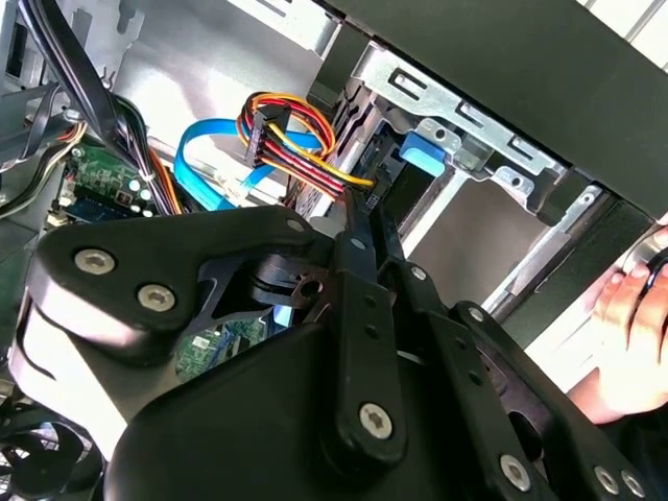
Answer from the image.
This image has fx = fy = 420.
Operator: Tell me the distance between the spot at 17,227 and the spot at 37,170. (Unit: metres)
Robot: 0.058 meters or so.
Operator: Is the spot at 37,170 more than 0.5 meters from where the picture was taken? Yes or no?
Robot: no
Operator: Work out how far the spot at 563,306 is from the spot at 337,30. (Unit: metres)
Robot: Looks like 0.133 meters.
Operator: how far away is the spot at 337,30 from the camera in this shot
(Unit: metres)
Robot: Somewhere near 0.119 meters.
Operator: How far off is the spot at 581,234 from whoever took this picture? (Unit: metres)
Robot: Looks like 0.151 meters.
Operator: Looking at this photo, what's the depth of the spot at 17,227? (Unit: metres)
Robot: About 0.318 meters.
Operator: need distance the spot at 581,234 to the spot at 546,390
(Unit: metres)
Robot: About 0.075 meters, straight-line.
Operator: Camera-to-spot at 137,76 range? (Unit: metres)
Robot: Its depth is about 0.280 meters.
